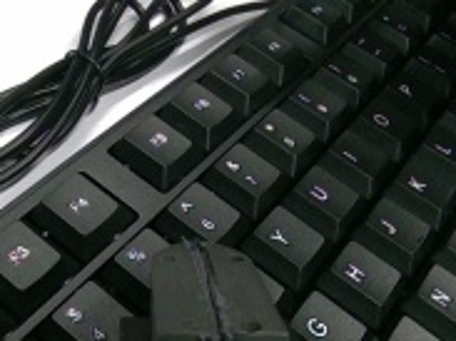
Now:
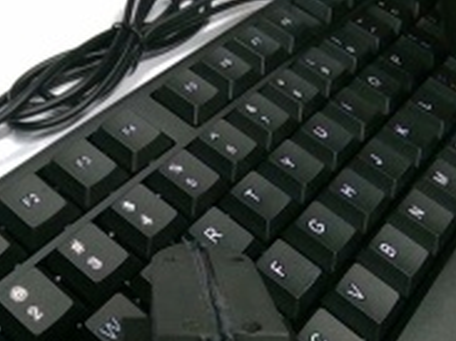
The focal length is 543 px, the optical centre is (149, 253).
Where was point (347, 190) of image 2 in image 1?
[354, 272]
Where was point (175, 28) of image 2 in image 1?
[142, 54]
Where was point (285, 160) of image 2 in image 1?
[276, 235]
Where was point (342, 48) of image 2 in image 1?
[342, 78]
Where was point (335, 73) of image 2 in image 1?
[334, 111]
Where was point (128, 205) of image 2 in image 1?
[75, 313]
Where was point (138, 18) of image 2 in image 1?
[97, 43]
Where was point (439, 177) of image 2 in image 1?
out of view
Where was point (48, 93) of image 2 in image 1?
out of view
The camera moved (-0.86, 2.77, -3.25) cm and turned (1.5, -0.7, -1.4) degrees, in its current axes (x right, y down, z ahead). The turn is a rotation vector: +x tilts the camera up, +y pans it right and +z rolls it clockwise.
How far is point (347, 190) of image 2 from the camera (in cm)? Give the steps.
In image 1: (354, 272)
Lens distortion: small
Corrected for the turn = (354, 272) rotated by (-1.5, 0.7, 1.4) degrees = (361, 291)
Parallax in y = 291 - 190 = 101 px
Pixels from centre = 291 - 253 = 38 px
Depth = (focal length * move down - pixels from centre * move ahead) / parallax = (543 * 2.77 - 38 * (-3.25)) / 101 = (1504.11 - (-123.5)) / 101 = 1627.61 / 101 = 16.1 cm
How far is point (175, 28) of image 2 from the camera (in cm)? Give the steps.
In image 1: (142, 54)
Lens distortion: small
Corrected for the turn = (142, 54) rotated by (-1.5, 0.7, 1.4) degrees = (153, 70)
Parallax in y = 70 - 28 = 42 px
Pixels from centre = 70 - 253 = -183 px
Depth = (focal length * move down - pixels from centre * move ahead) / parallax = (543 * 2.77 - (-183) * (-3.25)) / 42 = (1504.11 - 594.75) / 42 = 909.36 / 42 = 21.7 cm
